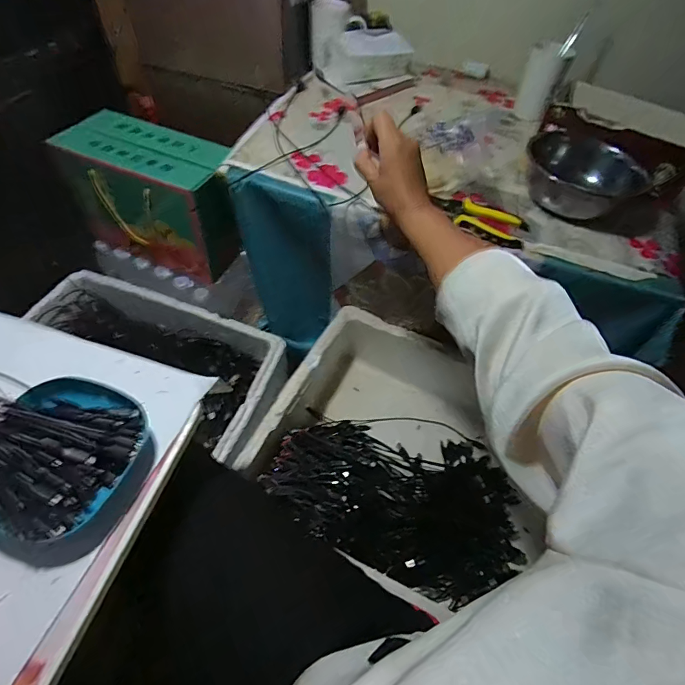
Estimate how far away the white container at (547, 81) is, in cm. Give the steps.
Opposite edges: (558, 42), (520, 119)
Actual size ~ 16.7 cm
Size in pixels = sqrt((558 - 520)**2 + (119 - 42)**2) = 86 px
Focal length ~ 420 px
Depth = focal length * actual size / size in pixels = 420 * 16.7 / 86 = 81.6 cm
